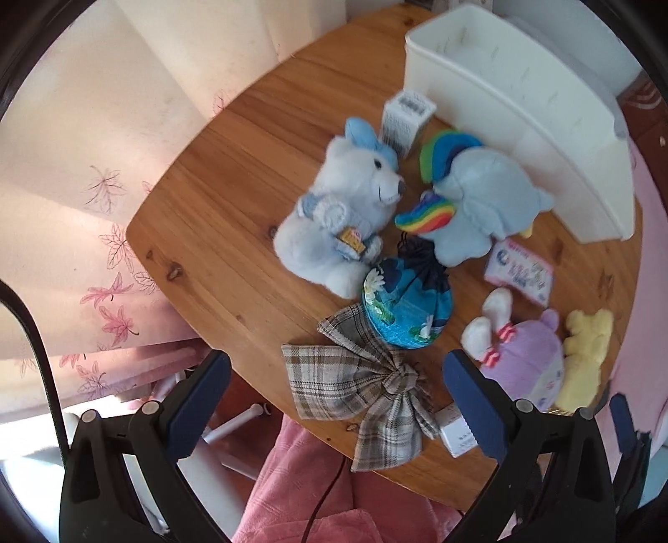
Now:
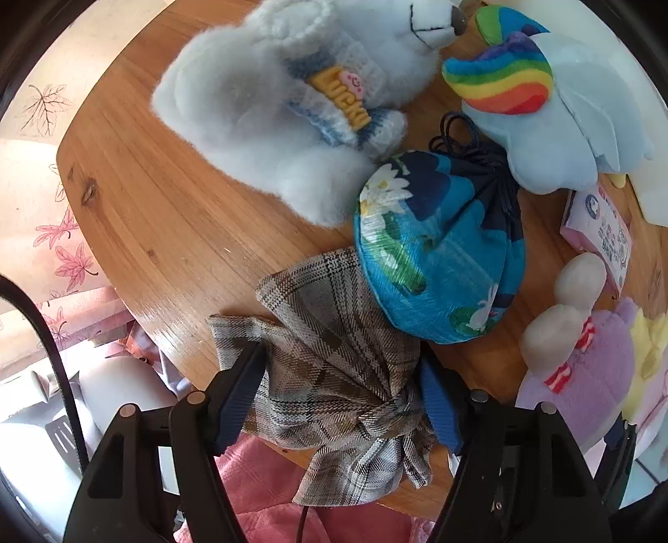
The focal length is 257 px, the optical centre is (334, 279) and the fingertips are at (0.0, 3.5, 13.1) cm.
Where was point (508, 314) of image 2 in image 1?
[449, 328]
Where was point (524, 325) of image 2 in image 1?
[462, 332]
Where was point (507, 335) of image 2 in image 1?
[451, 339]
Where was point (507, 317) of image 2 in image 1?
[449, 329]
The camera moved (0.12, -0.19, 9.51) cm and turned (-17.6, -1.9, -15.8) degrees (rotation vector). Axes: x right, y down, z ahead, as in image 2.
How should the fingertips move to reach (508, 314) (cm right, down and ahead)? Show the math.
Same point in image 1: (449, 328)
Lens distortion: too large to triangulate
Estimated depth ≈ 11.2 cm
Right of the camera ≈ 9.2 cm
Down from the camera ≈ 1.8 cm
From the fingertips = (right, down, depth) - fingertips = (9.2, 1.8, 11.2) - (0.0, 3.5, 13.1) = (9.2, -1.7, -1.9) cm
Is that point where the fingertips would close? no
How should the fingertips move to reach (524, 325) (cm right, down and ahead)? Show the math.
Same point in image 1: (462, 332)
Lens distortion: too large to triangulate
Estimated depth ≈ 11.1 cm
Right of the camera ≈ 10.4 cm
Down from the camera ≈ 2.5 cm
From the fingertips = (right, down, depth) - fingertips = (10.4, 2.5, 11.1) - (0.0, 3.5, 13.1) = (10.4, -1.0, -2.0) cm
Is that point where the fingertips would close? no
